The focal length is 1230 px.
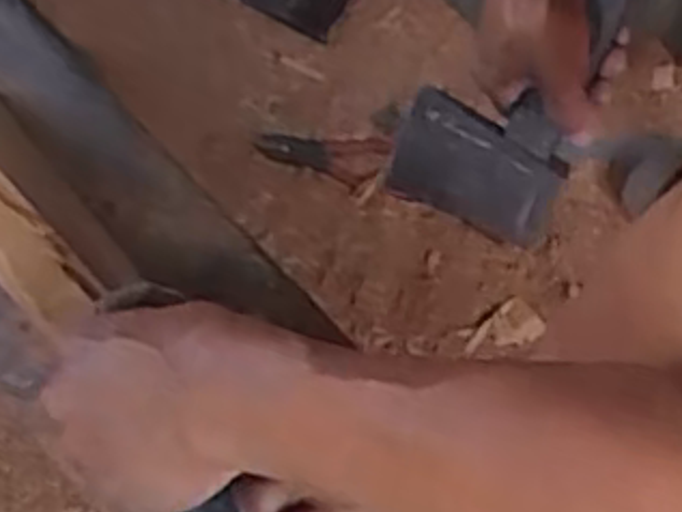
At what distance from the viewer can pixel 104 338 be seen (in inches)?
21.13

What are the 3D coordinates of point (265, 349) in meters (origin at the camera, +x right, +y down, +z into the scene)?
(-0.028, 0.035, 0.467)

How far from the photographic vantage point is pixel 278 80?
5.126ft

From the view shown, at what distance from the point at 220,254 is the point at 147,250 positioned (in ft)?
0.16

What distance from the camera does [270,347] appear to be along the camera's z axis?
18.35 inches

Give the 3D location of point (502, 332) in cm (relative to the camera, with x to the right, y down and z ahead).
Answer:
(18.4, 8.7, 139.4)

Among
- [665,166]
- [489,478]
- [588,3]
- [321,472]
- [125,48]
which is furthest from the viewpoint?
[125,48]

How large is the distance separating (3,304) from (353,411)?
0.46m

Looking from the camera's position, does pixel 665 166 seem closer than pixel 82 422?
No

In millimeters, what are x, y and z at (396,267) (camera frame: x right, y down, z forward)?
(66, 14, 1444)

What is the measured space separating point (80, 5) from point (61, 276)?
1012 mm

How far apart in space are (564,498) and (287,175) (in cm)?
114.0

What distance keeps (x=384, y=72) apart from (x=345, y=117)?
74 mm

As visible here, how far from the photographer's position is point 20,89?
88.2 cm

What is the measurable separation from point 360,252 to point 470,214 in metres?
0.67

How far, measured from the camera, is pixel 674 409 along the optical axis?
0.37 m

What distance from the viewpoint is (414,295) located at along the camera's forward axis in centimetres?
142.0

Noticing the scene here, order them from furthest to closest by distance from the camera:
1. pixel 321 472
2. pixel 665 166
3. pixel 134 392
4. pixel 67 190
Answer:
1. pixel 665 166
2. pixel 67 190
3. pixel 134 392
4. pixel 321 472

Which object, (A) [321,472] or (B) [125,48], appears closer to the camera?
(A) [321,472]

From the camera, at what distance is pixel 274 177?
1.49 m

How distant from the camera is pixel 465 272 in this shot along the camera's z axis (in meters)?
1.42

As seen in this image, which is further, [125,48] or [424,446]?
[125,48]

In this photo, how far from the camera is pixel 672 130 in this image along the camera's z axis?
4.604 ft
